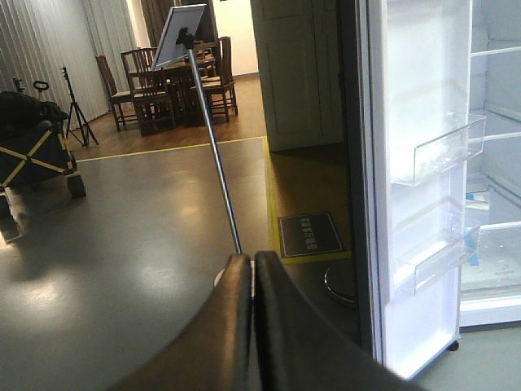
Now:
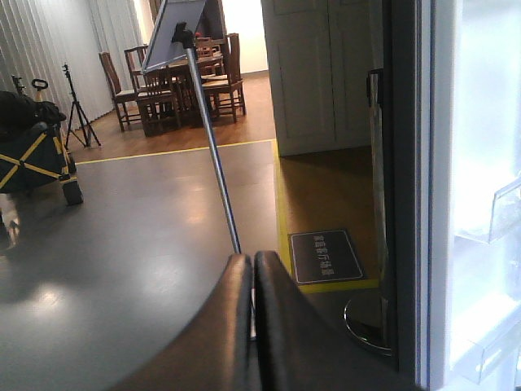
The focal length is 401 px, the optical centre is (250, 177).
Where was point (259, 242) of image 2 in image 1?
[251, 224]
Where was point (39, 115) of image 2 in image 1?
[44, 113]
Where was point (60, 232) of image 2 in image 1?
[66, 221]
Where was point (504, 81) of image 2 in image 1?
[430, 71]
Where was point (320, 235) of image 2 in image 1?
[306, 217]
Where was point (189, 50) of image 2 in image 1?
[191, 52]
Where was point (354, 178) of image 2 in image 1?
[338, 169]
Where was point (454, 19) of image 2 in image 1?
[382, 26]
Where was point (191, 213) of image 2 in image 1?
[187, 203]
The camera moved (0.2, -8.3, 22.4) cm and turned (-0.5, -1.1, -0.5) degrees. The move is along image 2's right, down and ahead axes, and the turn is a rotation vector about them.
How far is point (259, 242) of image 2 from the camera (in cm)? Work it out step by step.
In image 1: (251, 224)
Lens distortion: small
Without the rotation = (251, 224) rotated by (0.5, 1.1, 0.5) degrees = (258, 221)
Shift in y = 221 − 242 = -21 px
Pixels from centre = 221 − 177 = 44 px
Depth = (focal length × move down − pixels from centre × move ahead) ÷ shift = (401 × (-8.3) − 44 × 22.4) ÷ (-21) = (-3328.3 − 985.6) ÷ (-21) = -4313.9 ÷ (-21) = 205.4 cm
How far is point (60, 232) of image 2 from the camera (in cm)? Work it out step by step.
In image 1: (66, 221)
Lens distortion: small
Without the rotation = (66, 221) rotated by (0.5, 1.1, 0.5) degrees = (75, 216)
Shift in y = 216 − 232 = -16 px
Pixels from centre = 216 − 177 = 39 px
Depth = (focal length × move down − pixels from centre × move ahead) ÷ shift = (401 × (-8.3) − 39 × 22.4) ÷ (-16) = (-3328.3 − 873.6) ÷ (-16) = -4201.9 ÷ (-16) = 262.6 cm
